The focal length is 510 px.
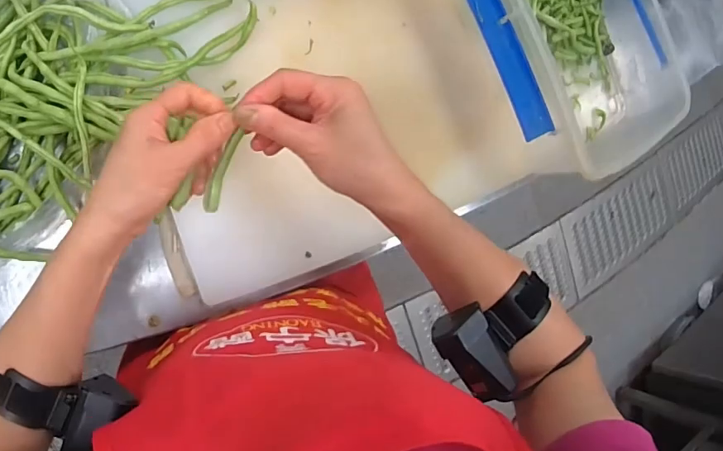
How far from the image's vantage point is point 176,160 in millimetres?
297

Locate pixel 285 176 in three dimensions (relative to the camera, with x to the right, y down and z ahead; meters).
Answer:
(-0.070, -0.045, 0.467)

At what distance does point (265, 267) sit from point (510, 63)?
30.8cm

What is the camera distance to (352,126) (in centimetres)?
31.5

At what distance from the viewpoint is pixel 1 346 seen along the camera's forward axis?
27.5cm

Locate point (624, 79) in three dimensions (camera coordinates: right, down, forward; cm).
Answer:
(36.6, -17.2, 60.5)

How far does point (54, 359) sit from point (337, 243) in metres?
0.291

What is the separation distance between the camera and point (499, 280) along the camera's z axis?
0.354 m

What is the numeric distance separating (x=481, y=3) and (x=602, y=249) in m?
1.455

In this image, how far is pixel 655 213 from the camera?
1.766 meters

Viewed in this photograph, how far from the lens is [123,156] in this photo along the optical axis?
290 mm

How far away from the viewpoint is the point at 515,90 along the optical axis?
0.474 meters

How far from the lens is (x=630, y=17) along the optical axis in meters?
0.551

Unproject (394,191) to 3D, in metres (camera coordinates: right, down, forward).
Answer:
(0.021, -0.021, 0.327)

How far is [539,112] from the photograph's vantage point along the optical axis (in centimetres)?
46.9

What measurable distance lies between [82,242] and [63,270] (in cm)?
2.3

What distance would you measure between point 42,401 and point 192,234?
217 millimetres
